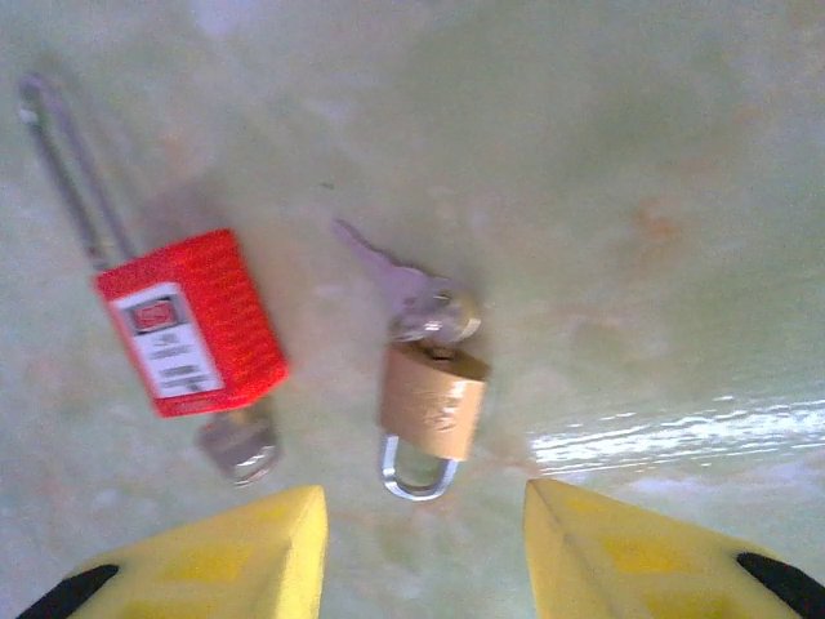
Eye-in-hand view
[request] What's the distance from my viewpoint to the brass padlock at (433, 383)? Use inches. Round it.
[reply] 5 in.
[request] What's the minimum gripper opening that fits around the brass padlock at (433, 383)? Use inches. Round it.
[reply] 1 in.
